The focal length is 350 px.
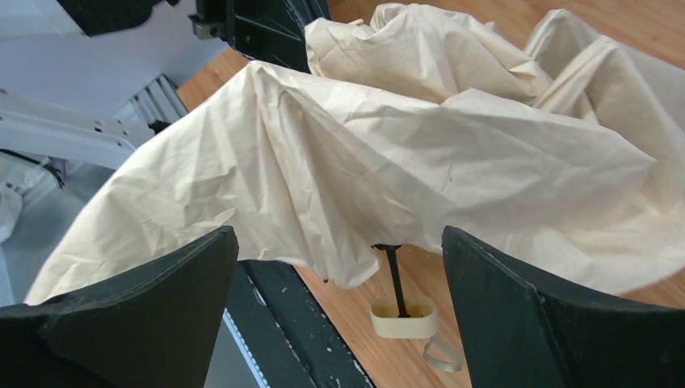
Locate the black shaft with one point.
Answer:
(394, 281)

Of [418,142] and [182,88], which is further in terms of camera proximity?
[182,88]

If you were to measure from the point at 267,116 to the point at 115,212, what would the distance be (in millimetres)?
102

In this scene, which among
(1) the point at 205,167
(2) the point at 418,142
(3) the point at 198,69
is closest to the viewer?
(2) the point at 418,142

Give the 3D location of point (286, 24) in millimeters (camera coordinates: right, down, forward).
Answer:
(-32, -100, 207)

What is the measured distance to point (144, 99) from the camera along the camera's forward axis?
0.73 meters

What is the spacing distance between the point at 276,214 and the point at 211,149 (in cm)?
4.9

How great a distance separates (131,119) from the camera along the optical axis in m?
0.72

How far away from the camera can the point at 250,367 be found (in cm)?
48.5

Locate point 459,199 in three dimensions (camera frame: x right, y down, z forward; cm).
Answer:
(5.8, 0.4, 16.8)

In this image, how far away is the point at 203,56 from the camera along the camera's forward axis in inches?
30.32

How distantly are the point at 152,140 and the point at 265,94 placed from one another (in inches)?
2.76

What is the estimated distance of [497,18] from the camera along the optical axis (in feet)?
1.86

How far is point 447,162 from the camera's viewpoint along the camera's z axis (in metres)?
0.17

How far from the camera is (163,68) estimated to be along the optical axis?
73.9 centimetres

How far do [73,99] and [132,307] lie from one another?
789 millimetres

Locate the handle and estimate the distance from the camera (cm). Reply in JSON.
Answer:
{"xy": [405, 327], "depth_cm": 27.6}

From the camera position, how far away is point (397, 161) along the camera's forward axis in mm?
162

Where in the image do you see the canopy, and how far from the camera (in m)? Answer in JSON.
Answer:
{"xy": [405, 162], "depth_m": 0.163}

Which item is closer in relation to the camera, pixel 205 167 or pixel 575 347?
pixel 575 347
